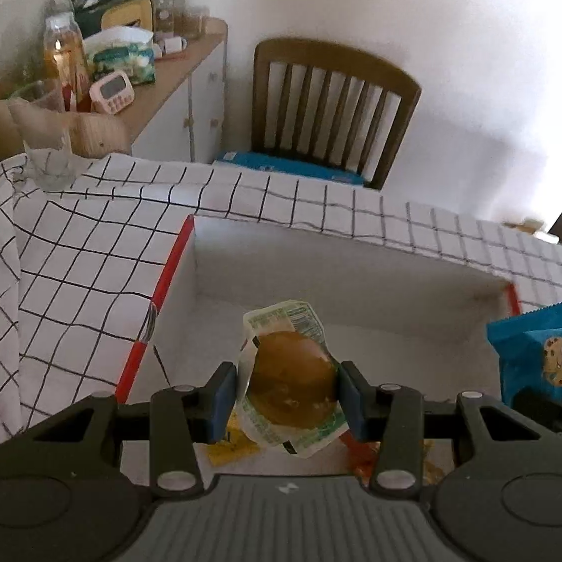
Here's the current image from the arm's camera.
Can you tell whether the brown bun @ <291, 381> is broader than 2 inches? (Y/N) N
